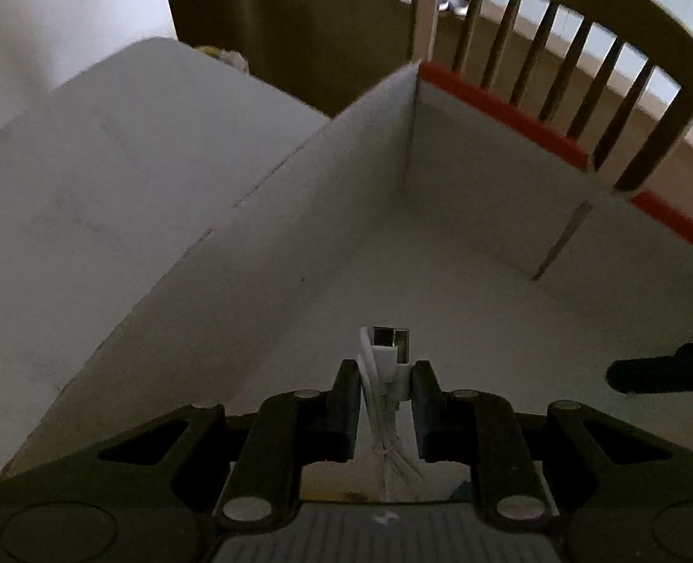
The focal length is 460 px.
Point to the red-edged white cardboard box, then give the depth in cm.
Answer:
(489, 244), 27.3 cm

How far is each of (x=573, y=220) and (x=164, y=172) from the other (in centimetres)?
29.4

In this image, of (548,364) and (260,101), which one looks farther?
(260,101)

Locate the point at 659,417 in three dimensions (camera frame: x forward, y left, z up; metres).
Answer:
(0.227, -0.188, -0.087)

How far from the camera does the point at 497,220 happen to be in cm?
25.4

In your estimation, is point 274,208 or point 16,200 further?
point 16,200

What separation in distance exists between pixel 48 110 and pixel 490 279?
1.450ft

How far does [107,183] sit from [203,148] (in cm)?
8.6

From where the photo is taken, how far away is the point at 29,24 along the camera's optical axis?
0.708m

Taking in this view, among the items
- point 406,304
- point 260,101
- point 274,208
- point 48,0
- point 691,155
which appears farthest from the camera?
point 691,155

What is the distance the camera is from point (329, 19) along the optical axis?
1646 millimetres

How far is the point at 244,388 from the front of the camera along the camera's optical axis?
0.812 feet

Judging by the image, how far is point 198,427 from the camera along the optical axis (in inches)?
3.39

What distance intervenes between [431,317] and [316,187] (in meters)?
0.108

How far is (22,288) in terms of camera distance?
0.961 ft

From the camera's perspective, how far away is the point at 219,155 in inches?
13.65

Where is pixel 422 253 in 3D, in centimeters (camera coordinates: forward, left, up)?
(28.7, -4.7, 1.7)

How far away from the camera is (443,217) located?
28.1 centimetres
